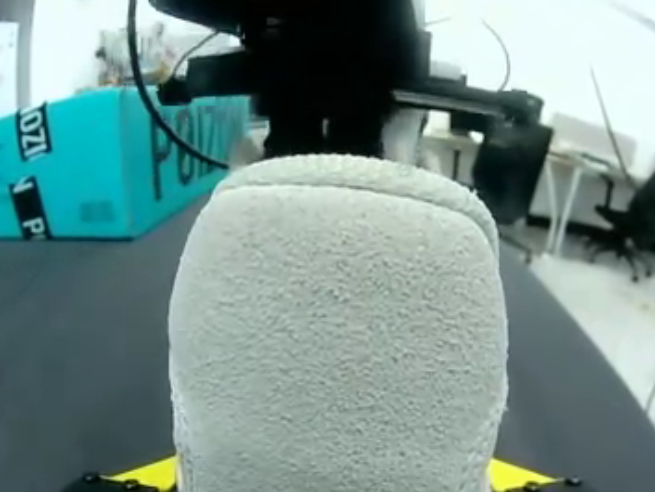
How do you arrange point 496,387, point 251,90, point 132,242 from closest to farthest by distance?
point 496,387 < point 251,90 < point 132,242

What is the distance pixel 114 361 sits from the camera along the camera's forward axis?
193 mm

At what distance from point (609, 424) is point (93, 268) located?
40.5 cm

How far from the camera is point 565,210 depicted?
8.953 ft

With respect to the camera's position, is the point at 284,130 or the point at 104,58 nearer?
the point at 284,130

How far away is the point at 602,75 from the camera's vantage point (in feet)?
9.090

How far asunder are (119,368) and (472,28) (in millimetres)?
3381

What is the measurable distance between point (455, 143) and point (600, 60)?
2018 mm

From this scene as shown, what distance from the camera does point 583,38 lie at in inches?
105.09

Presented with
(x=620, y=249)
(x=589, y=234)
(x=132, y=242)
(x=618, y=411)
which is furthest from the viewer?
(x=589, y=234)

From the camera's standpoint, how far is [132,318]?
0.236m

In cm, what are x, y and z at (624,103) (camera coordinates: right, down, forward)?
(282.1, -154.2, 283.3)

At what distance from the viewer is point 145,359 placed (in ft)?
0.647

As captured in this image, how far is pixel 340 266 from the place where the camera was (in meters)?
0.060

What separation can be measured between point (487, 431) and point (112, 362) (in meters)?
0.203

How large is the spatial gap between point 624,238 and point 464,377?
128.44 inches

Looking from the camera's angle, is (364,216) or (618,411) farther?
(618,411)

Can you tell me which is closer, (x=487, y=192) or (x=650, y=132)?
(x=487, y=192)

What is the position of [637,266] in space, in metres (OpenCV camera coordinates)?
(2.587, 0.051, 2.543)

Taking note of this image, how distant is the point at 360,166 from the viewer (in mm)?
67

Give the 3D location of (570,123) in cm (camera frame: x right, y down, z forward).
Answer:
(215.2, -120.0, 294.2)

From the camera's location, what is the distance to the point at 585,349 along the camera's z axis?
0.226 metres
